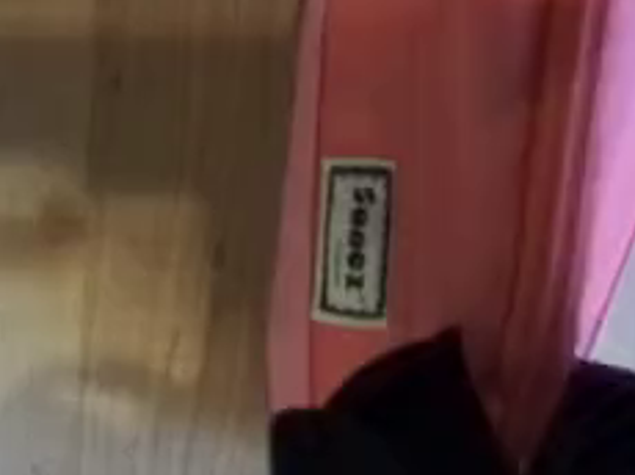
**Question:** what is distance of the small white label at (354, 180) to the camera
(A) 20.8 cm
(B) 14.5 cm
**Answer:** (A)

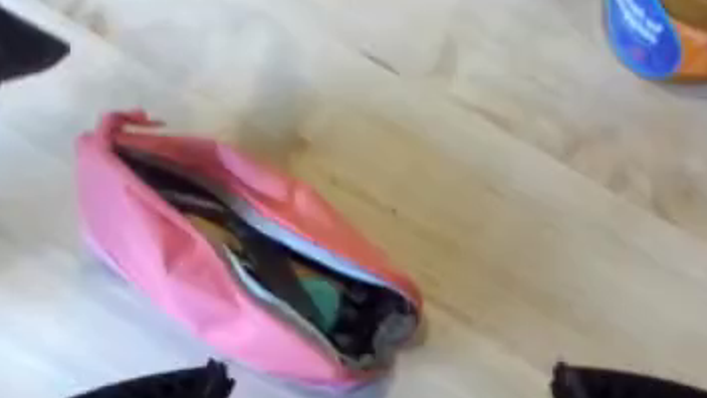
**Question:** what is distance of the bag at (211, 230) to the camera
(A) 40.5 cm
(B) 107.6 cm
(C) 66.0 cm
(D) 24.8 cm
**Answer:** (A)

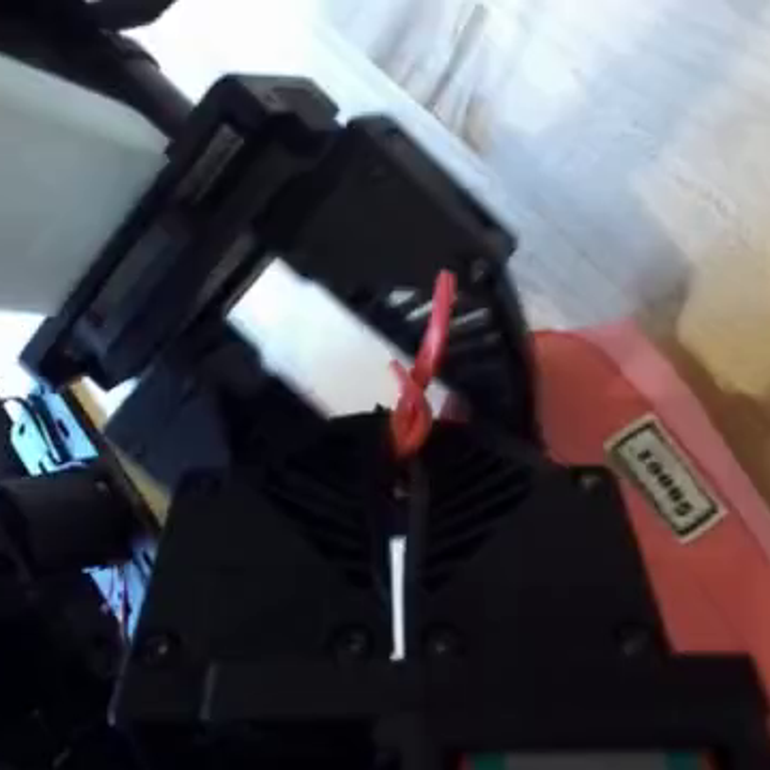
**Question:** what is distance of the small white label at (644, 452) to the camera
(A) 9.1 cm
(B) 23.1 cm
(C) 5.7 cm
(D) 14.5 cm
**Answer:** (B)

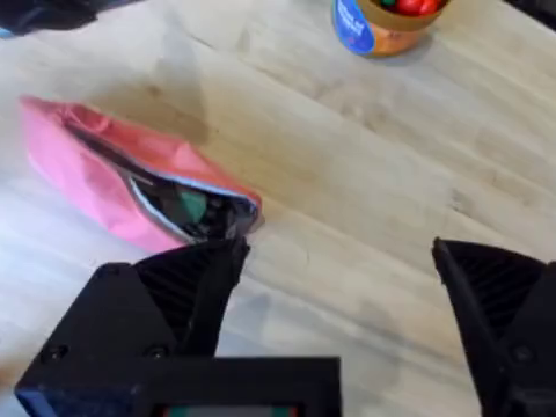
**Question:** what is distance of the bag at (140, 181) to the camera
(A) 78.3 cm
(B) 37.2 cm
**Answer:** (B)

